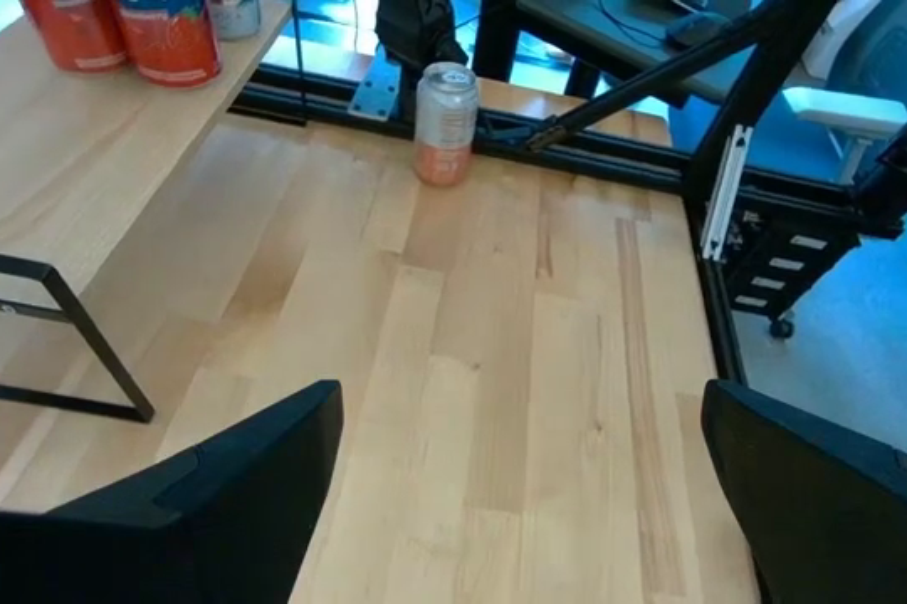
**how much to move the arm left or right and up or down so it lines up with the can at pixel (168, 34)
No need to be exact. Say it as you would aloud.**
left: twenty-three centimetres, up: eleven centimetres

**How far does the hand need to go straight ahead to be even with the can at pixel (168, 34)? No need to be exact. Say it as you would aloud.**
thirty-five centimetres

